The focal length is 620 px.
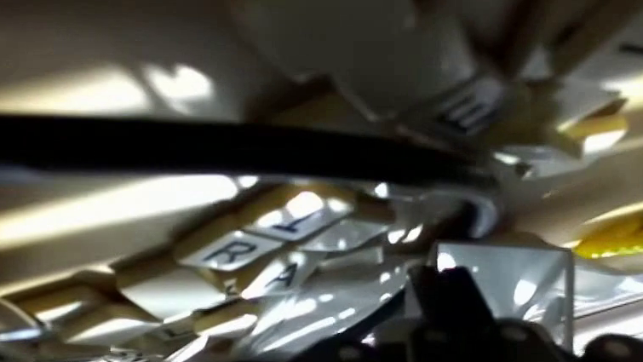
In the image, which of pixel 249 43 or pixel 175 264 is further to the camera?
pixel 175 264

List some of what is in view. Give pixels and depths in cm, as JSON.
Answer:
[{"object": "letter tiles", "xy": [232, 250], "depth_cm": 13.8}]

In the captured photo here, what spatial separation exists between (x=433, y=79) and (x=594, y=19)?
24 millimetres

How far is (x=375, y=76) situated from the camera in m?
0.090

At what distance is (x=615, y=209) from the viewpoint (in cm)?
21.3

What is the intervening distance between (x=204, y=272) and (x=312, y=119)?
0.213 feet

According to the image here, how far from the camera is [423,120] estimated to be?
10.5 cm

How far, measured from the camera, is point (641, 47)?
0.095 meters

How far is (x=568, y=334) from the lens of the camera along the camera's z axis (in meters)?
0.163

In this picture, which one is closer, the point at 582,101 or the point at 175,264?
the point at 582,101

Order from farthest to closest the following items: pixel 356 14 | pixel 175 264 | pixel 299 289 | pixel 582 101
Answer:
pixel 299 289 → pixel 175 264 → pixel 582 101 → pixel 356 14

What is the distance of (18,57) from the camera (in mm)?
75

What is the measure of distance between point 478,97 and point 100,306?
102 millimetres

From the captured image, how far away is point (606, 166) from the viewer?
0.553 feet

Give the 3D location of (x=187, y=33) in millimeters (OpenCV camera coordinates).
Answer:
(-16, -18, 78)

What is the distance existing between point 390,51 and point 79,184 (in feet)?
0.191

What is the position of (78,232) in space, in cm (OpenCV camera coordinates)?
(-4.7, 1.0, 12.2)

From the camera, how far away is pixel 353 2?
0.254 feet
